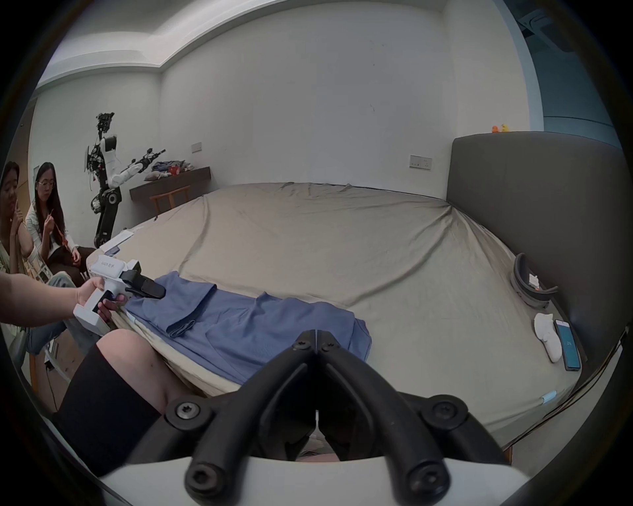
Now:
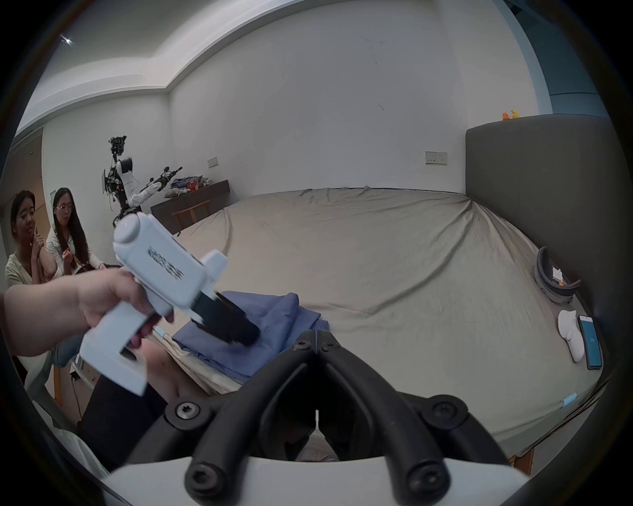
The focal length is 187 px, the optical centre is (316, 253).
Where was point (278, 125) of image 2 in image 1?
[267, 115]
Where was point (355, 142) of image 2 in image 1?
[341, 140]
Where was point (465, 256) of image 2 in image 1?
[442, 257]
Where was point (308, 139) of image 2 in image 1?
[295, 132]
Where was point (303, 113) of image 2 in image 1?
[293, 106]
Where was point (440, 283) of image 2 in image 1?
[417, 280]
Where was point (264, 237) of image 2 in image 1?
[242, 226]
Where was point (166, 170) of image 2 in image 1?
[149, 152]
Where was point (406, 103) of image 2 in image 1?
[398, 107]
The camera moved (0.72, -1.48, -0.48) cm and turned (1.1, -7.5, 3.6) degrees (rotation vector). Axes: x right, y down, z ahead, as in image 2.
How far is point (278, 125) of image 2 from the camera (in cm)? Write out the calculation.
Match in image 1: (267, 115)
Lens distortion: too large to triangulate
Estimated depth ~ 136.7 cm
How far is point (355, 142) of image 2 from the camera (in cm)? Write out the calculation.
Match in image 1: (341, 140)
Lens distortion: too large to triangulate
Estimated depth ~ 126.4 cm
